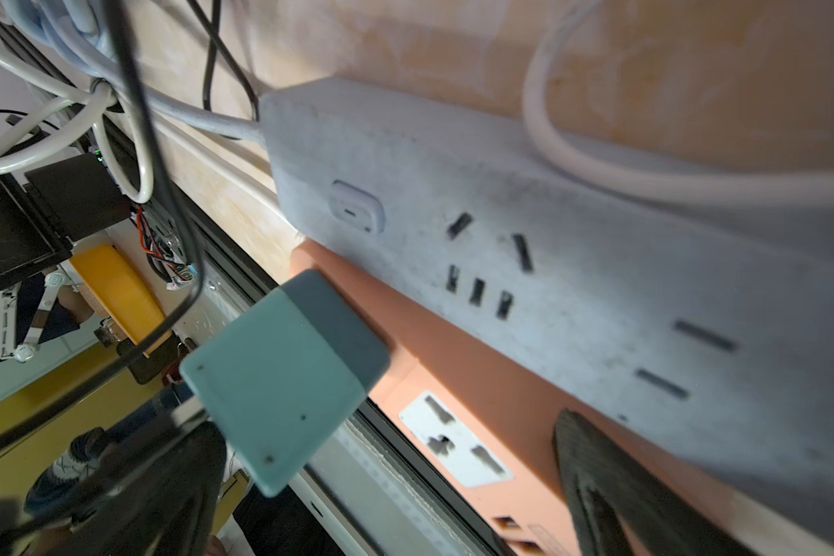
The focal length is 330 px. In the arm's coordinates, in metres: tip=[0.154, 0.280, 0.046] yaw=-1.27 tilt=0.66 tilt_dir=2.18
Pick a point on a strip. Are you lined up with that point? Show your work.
Strip: at (466, 372)
Spot straight below the gripper: (417, 403)
Offset right in the image ≈ 0.010 m
Offset up in the image ≈ 0.017 m
Image right, in the arm's axes = (cos(yaw), sin(yaw)) = (cos(-1.27), sin(-1.27)) = (0.296, -0.955)
Image up, in the arm's axes = (-sin(yaw), cos(yaw)) = (0.955, 0.296)
Move = offset right · image right + offset up · image up = 0.010 · (0.296, -0.955) + 0.017 · (0.955, 0.296) = (0.019, -0.005) m
New position = tip + move = (0.154, 0.280) + (0.019, -0.005) = (0.173, 0.275) m
Distance to move = √(0.019² + (-0.005)²) = 0.01965 m
Lined up (within 0.02 m)? 0.01965 < 0.02, so yes
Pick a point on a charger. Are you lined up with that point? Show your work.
Charger: at (285, 378)
Spot straight below the gripper: (417, 403)
Offset right in the image ≈ -0.029 m
Offset up in the image ≈ 0.015 m
Image right, in the arm's axes = (cos(yaw), sin(yaw)) = (cos(-1.27), sin(-1.27)) = (0.296, -0.955)
Image up, in the arm's axes = (-sin(yaw), cos(yaw)) = (0.955, 0.296)
Move = offset right · image right + offset up · image up = -0.029 · (0.296, -0.955) + 0.015 · (0.955, 0.296) = (0.006, 0.032) m
New position = tip + move = (0.154, 0.280) + (0.006, 0.032) = (0.160, 0.312) m
Distance to move = √(0.006² + 0.032²) = 0.033 m
Lined up (within 0.02 m)? 0.033 ≥ 0.02, so no
